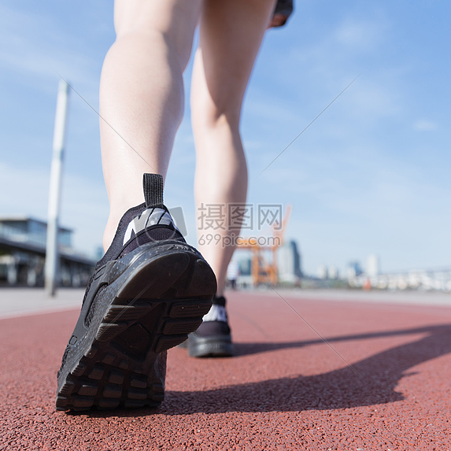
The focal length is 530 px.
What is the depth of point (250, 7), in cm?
60.3
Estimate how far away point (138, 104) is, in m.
0.552
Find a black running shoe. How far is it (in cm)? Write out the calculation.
Position in the image: (135, 311)
Edge pixels: (95, 408), (161, 179)
Apparent size = √((161 − 95)² + (408 − 179)²) = 238 px
Actual size ≈ 24.0 cm
Distance = focal length × actual size ÷ apparent size = 530 × 24.0 ÷ 238 = 53.4 cm
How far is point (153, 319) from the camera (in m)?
0.539
